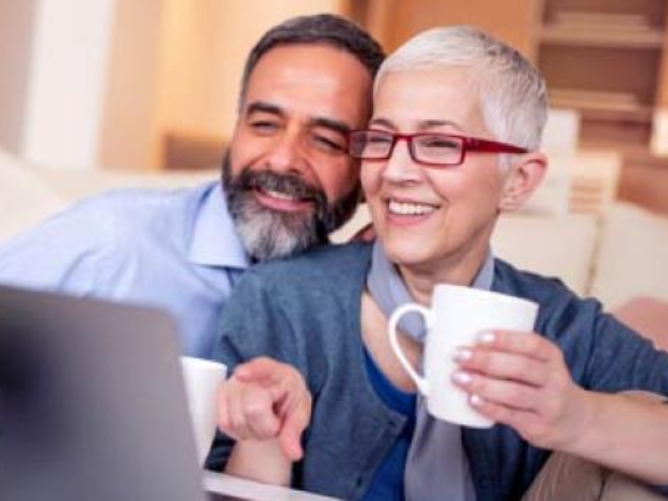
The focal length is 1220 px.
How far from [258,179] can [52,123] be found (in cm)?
241

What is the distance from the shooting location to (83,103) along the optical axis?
144 inches

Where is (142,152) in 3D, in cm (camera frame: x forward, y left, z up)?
(413, 65, 33)

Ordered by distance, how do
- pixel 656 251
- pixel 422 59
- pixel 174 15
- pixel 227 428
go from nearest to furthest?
pixel 227 428
pixel 422 59
pixel 656 251
pixel 174 15

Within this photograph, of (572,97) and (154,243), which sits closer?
(154,243)

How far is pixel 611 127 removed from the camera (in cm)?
564

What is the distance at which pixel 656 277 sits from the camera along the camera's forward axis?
1.92m

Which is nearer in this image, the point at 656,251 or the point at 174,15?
the point at 656,251

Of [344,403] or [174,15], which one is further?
[174,15]

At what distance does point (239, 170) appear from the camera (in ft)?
4.83

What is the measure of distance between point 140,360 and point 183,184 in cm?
175

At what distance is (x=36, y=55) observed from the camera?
3.69 metres

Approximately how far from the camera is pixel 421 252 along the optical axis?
118cm

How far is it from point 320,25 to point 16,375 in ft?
3.12

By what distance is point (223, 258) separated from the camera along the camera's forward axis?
147 centimetres

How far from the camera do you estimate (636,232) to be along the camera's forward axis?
2.03 meters

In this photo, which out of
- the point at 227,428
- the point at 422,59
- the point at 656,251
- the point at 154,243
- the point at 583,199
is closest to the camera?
the point at 227,428

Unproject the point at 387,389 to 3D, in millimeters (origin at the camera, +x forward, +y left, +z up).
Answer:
(1181, -51, -135)

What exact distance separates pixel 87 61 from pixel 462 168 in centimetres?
268

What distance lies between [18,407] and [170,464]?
3.5 inches

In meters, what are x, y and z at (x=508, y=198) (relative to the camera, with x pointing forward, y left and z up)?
(1.27, -0.18, 0.05)

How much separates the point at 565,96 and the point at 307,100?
4448mm

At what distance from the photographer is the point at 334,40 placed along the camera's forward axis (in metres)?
1.46
